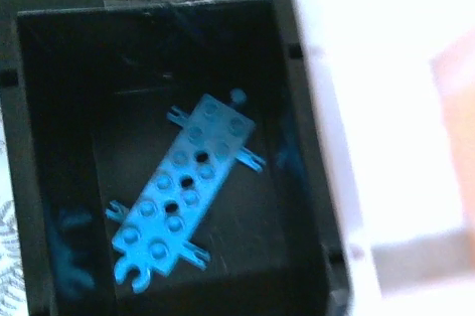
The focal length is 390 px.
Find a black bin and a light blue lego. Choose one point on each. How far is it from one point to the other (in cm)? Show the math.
Black bin: at (96, 64), depth ≈ 19.1 cm
Light blue lego: at (158, 226), depth ≈ 20.4 cm
Gap in the image plane ≈ 8.4 cm
Depth gap = 20.4 - 19.1 = 1.3 cm
Straight-line distance = √(gap in the image plane² + depth gap²) = √(8.4² + 1.3²) = 8.5 cm
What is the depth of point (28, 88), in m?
0.149
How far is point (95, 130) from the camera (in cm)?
22.0
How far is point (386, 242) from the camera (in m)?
0.247
